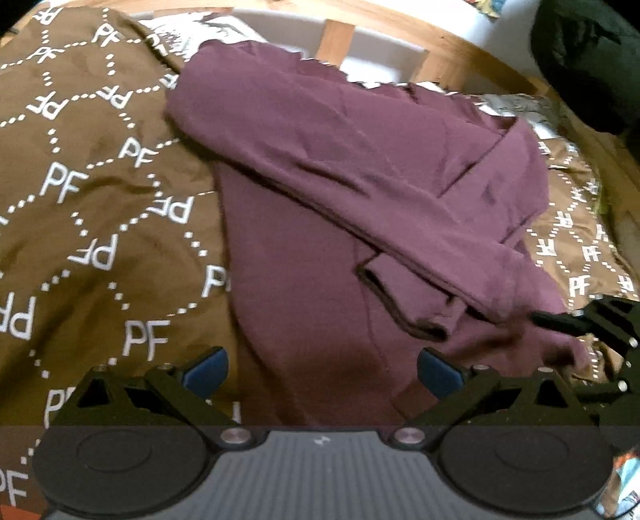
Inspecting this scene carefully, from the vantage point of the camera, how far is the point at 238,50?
0.254m

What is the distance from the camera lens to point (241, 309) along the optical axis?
0.198 metres

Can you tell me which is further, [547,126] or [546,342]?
[547,126]

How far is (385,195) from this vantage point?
0.269m

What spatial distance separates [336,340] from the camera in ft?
0.671

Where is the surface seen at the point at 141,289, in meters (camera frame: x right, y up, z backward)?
(-0.124, -0.008, -0.175)

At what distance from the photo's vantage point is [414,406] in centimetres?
18.5

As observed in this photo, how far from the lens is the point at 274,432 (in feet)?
0.197

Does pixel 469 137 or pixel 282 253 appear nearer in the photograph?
pixel 282 253

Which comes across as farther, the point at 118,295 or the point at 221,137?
the point at 221,137

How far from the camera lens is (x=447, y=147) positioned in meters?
0.303

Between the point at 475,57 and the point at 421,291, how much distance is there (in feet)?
1.691

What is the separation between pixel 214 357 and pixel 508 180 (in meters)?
0.373

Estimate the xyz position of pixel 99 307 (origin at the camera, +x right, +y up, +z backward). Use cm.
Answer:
(-14.7, -1.9, -15.3)

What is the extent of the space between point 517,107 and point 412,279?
1.491 feet

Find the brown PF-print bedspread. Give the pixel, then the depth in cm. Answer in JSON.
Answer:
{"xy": [80, 200], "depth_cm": 16.1}

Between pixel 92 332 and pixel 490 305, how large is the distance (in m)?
0.303

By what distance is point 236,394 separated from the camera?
0.175m
